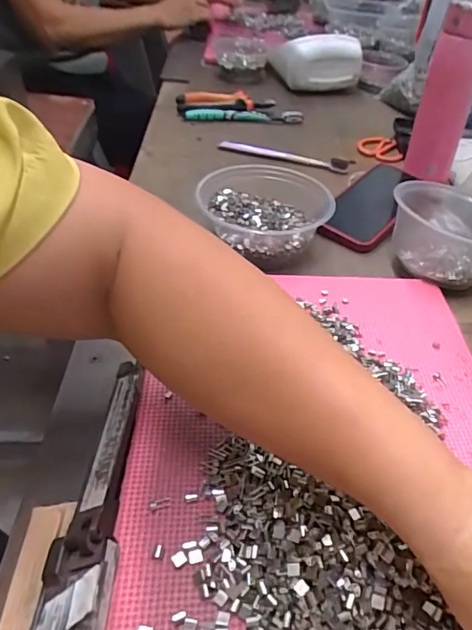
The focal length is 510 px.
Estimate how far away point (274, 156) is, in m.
0.706
